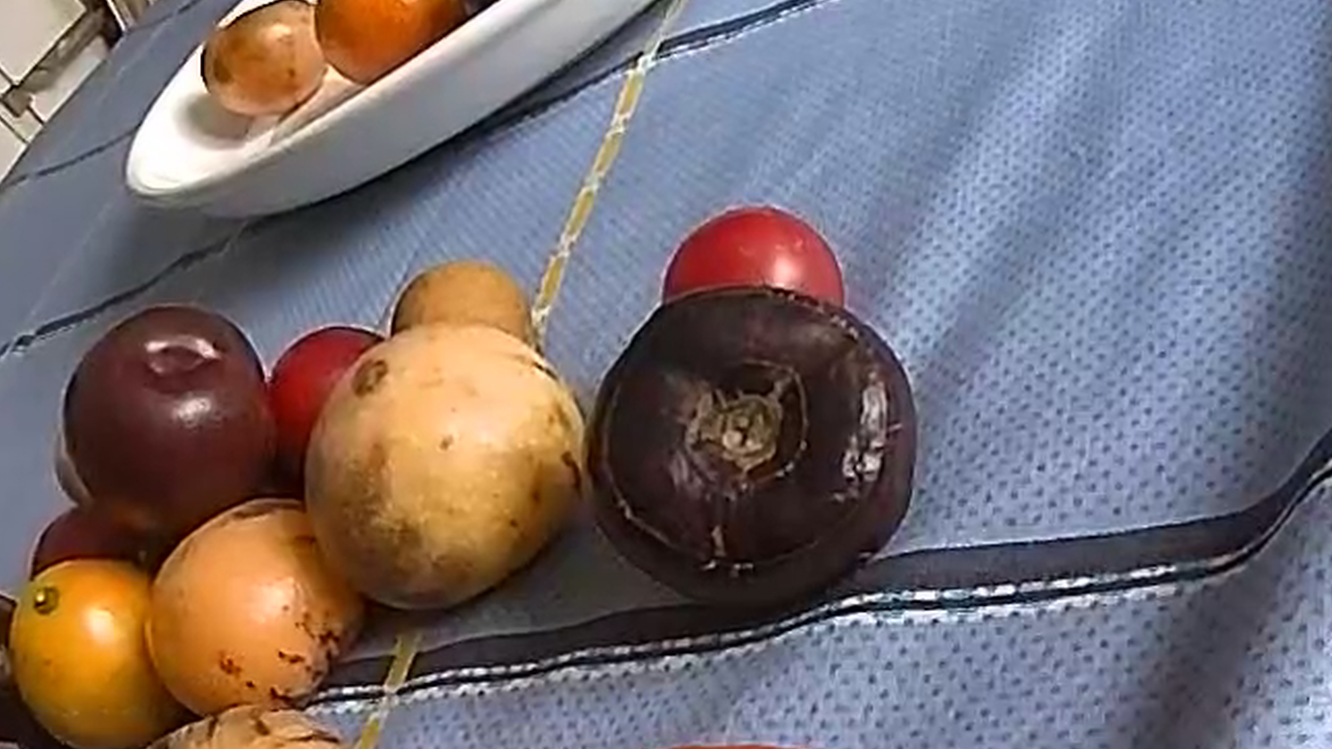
Query: Would you say the dark wrinkled fruit located at (760,416) is wider than 1in?
Result: Yes
Query: From the red tomato located at (747,249), which vertical direction in the image leads to the dark wrinkled fruit located at (760,416)? Say up or down.
Result: down
